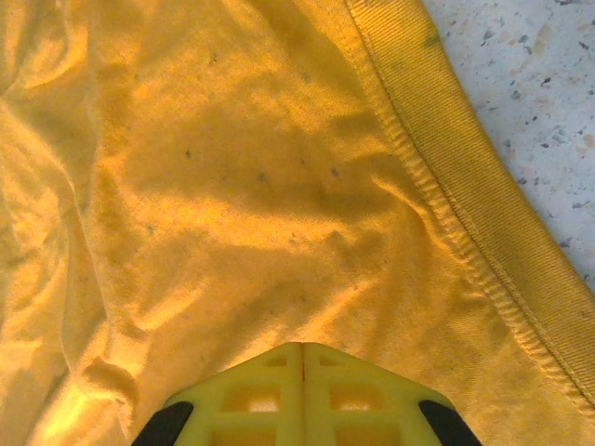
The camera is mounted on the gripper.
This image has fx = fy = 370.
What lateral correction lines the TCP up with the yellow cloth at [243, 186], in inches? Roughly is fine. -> 1 inch left
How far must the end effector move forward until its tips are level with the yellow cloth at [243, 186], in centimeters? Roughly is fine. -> 8 centimeters
